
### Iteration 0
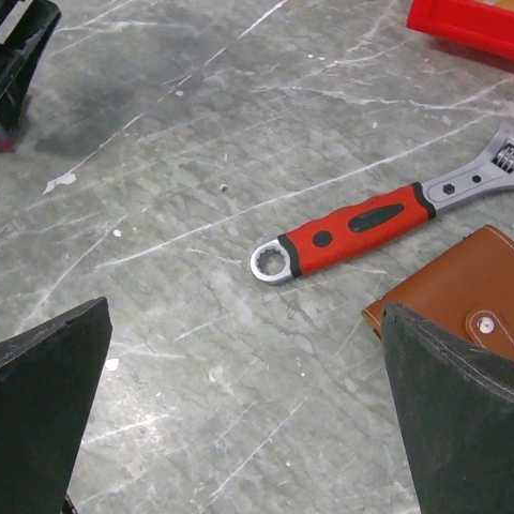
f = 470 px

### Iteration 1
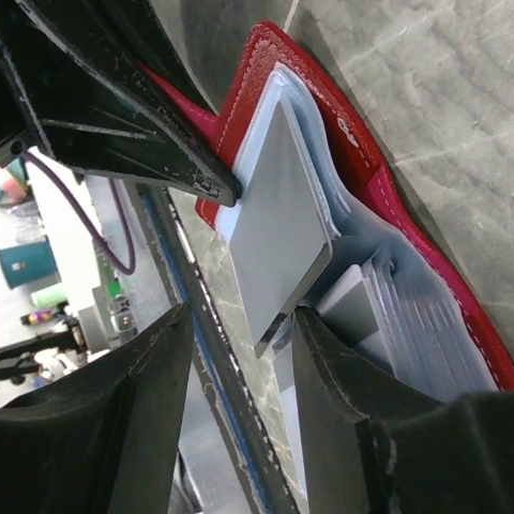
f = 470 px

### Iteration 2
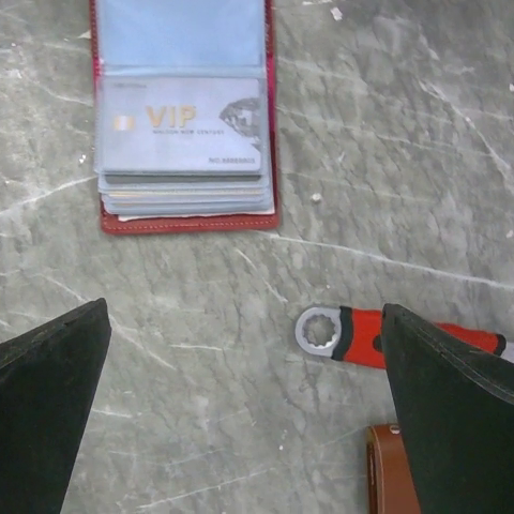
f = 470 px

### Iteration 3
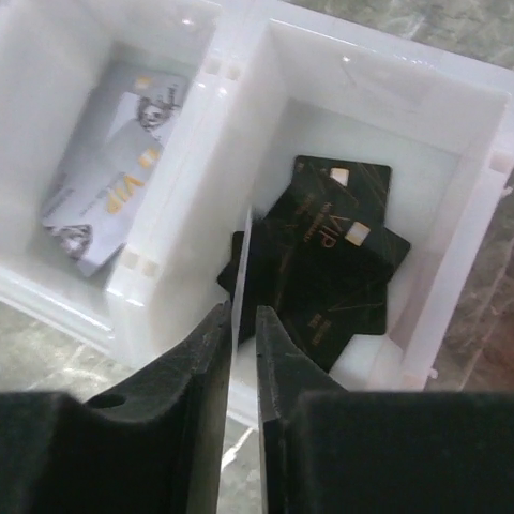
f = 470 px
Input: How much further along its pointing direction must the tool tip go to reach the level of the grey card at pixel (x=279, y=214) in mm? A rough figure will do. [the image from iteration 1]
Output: Around 22 millimeters.
